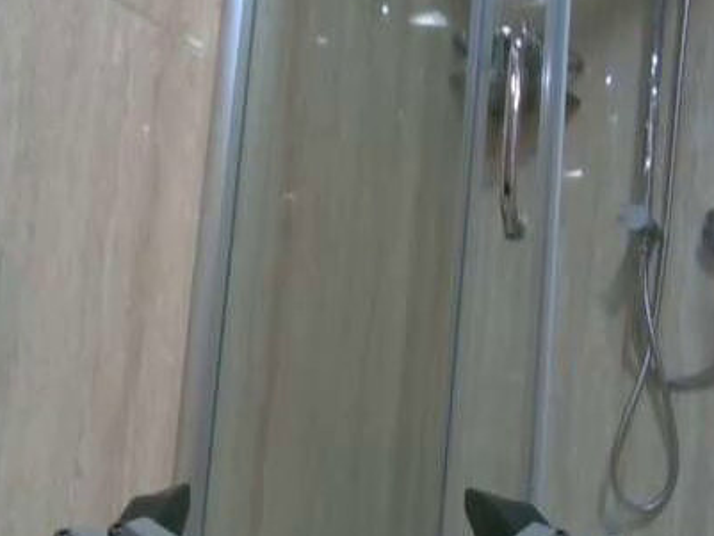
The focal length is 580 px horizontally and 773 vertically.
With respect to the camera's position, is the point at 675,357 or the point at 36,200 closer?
the point at 36,200

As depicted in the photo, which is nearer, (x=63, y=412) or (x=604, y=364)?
(x=63, y=412)

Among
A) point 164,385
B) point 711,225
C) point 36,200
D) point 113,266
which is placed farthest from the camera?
point 711,225

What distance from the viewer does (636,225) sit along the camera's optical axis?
117.6 cm

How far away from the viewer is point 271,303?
2.357 feet

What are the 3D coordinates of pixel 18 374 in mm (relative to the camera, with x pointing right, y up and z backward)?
(-367, -86, -592)

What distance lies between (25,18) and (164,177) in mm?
207

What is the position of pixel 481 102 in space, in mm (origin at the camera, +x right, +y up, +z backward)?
(118, 119, -588)

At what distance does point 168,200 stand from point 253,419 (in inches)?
9.53

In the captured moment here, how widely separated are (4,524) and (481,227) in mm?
549

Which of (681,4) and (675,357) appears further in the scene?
(681,4)

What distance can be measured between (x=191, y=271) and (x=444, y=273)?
36.3cm

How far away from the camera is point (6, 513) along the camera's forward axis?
580 mm

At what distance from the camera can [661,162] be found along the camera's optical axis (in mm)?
1249

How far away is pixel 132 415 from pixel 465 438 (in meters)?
0.413

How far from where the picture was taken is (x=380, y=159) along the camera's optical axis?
65.4cm

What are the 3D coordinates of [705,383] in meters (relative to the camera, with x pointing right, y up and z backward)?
(0.646, -0.165, -1.143)

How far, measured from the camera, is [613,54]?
1.339 m

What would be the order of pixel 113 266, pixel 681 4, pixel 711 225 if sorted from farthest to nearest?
pixel 681 4 → pixel 711 225 → pixel 113 266

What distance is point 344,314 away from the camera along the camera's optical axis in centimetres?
65.0

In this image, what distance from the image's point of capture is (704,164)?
121.4 cm

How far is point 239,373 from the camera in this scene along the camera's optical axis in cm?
73.5

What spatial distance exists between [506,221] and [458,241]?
46mm
